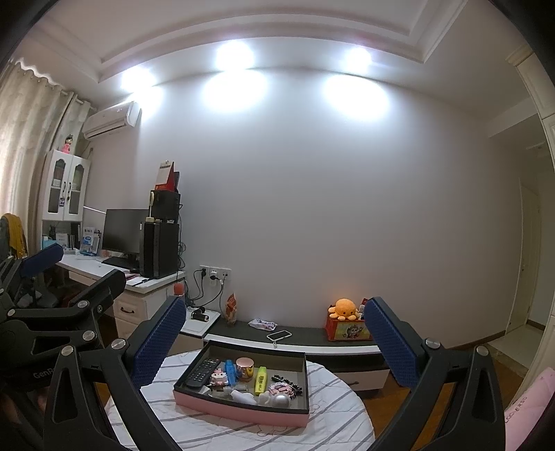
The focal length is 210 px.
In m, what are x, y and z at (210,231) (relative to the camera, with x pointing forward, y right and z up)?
(1.525, -0.458, 0.046)

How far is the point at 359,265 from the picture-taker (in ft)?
4.75

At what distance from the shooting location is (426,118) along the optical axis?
1362mm

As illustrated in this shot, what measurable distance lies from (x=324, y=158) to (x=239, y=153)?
63.1cm

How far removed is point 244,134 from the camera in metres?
1.49

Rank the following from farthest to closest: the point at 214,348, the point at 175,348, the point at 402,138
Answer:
the point at 402,138, the point at 175,348, the point at 214,348

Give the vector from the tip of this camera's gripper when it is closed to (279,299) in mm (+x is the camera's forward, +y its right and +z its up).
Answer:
(1368, 41, -407)

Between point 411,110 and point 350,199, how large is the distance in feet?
3.66

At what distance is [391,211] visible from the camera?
142.0 cm

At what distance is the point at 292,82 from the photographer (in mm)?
1457

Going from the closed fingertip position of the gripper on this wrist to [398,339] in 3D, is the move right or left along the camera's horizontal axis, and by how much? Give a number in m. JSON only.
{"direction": "right", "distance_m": 0.053}

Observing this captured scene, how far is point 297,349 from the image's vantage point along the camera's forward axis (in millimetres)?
1141

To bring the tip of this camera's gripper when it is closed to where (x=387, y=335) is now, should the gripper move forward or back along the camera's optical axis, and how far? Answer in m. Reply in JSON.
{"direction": "back", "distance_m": 0.047}

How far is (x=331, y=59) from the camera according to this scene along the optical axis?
127.3 cm

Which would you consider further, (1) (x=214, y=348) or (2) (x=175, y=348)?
(2) (x=175, y=348)

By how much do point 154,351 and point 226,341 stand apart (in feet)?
4.14

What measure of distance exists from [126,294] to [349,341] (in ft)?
4.71

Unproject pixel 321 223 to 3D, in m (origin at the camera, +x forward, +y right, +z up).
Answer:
(1.463, 0.333, 0.094)

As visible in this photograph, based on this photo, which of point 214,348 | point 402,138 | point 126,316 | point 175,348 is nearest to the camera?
point 214,348

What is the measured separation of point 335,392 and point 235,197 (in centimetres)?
135.3

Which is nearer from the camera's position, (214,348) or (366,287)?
(214,348)

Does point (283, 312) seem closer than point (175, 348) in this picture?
No

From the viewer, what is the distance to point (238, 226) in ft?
4.95

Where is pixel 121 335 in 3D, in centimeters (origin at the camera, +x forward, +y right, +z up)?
(103.0, -99.8, -64.4)

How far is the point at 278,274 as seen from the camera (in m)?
1.49

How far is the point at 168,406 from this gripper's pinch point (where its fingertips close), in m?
0.43

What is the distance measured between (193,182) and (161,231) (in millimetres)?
489
